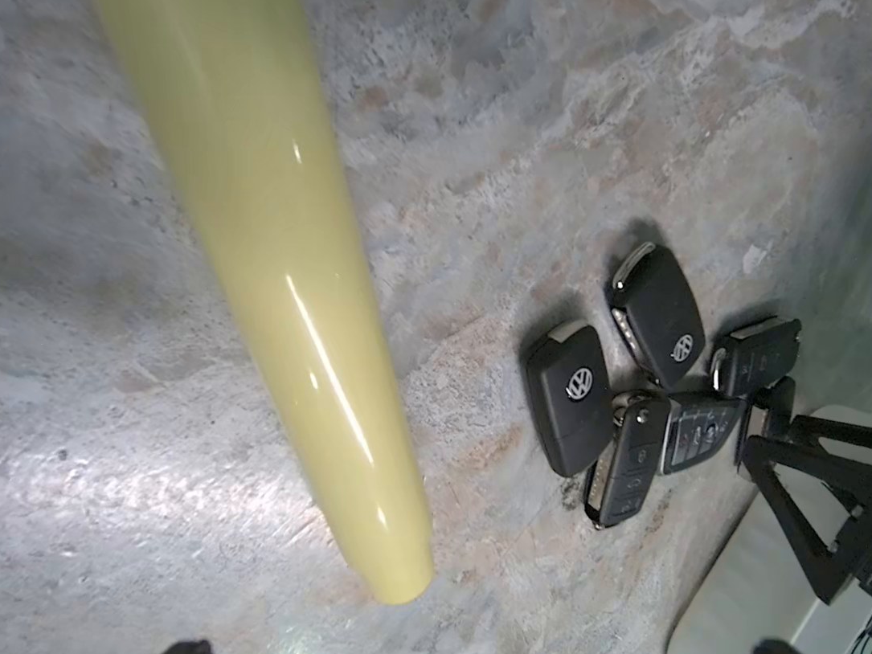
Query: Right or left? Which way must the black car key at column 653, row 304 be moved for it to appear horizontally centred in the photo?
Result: Left.
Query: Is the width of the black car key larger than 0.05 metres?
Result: No.
